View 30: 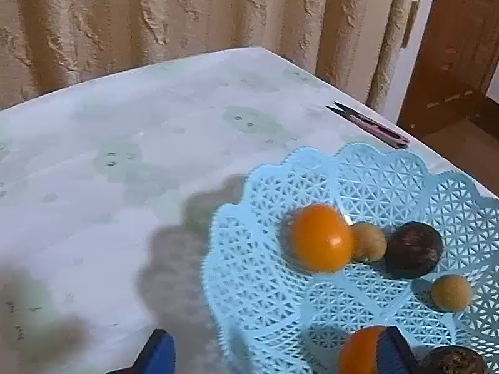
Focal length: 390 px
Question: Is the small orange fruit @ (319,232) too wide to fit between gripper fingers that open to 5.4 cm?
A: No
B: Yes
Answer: A

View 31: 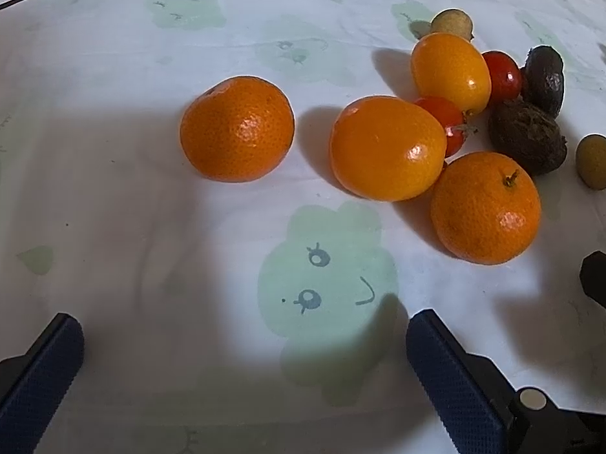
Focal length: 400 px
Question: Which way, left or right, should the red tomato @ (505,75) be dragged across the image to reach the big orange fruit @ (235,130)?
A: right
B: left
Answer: B

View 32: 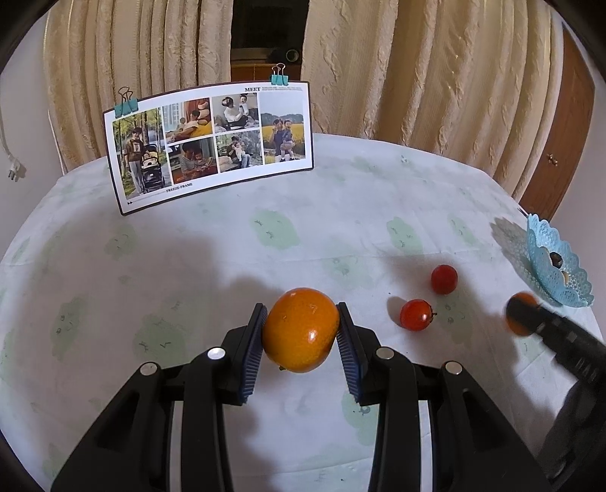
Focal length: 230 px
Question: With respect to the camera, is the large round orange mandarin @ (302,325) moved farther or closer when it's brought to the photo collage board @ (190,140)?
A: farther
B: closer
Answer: A

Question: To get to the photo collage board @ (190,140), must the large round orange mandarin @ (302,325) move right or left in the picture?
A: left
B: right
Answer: A

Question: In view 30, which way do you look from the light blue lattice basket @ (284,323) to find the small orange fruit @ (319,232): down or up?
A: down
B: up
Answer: B

